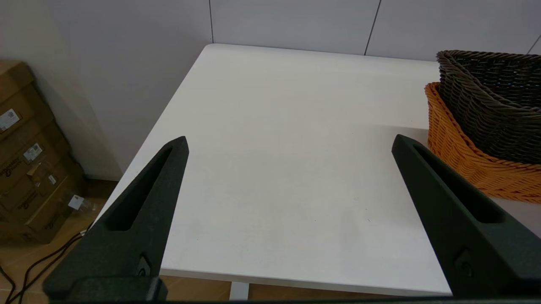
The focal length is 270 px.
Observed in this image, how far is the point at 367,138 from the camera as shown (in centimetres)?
45.6

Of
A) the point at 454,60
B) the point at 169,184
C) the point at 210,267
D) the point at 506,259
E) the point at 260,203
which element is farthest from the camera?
the point at 454,60

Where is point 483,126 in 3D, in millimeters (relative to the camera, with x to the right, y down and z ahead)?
(243, -35, 314)

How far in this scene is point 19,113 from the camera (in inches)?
30.70

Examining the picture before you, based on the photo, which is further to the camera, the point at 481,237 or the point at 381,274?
the point at 381,274

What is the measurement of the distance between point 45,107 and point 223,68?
670 mm

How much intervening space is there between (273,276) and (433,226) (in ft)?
0.72

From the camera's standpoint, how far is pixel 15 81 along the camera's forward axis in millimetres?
753

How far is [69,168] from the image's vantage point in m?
1.01

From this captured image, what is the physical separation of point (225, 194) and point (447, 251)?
0.29 meters

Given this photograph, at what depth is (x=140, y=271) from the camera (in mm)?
70

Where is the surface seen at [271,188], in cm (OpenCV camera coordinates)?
(-0.5, 4.4, 36.3)

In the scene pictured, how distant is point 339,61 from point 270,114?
0.30m

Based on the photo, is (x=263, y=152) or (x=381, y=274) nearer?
(x=381, y=274)

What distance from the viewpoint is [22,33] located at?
70.1 cm

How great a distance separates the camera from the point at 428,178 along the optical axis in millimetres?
96

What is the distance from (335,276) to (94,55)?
811 mm

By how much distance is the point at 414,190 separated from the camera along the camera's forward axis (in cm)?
10.6

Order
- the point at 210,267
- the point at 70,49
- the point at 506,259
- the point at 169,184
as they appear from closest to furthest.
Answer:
the point at 506,259
the point at 169,184
the point at 210,267
the point at 70,49

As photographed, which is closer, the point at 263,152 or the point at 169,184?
the point at 169,184

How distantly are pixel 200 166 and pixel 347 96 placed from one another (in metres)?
0.33

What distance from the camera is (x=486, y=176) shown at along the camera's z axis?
0.33 m

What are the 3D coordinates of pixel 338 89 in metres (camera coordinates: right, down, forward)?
(0.133, -0.138, 0.571)
